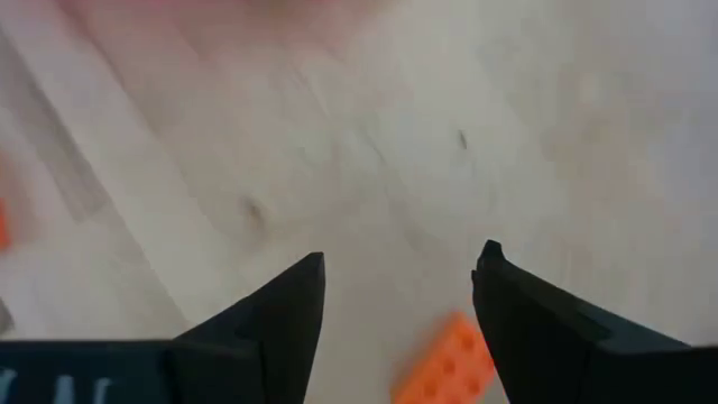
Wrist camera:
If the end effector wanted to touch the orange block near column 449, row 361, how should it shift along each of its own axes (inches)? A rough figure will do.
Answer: Approximately 1 in right, 4 in down and 2 in forward.
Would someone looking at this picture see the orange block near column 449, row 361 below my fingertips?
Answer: Yes.
